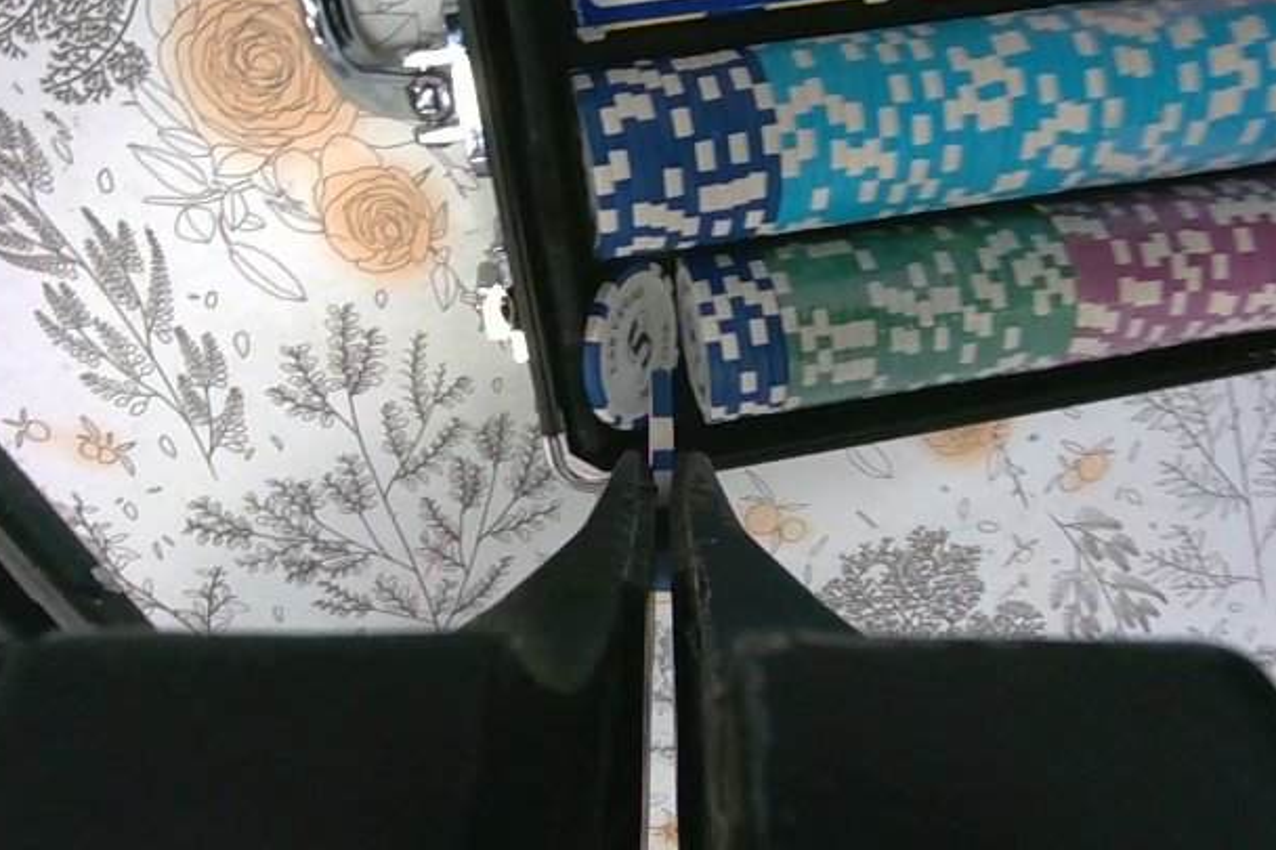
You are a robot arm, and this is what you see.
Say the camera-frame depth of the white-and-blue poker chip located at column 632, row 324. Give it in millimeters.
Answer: 203 millimeters.
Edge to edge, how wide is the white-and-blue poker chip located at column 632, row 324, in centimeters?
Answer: 2.2 centimeters.
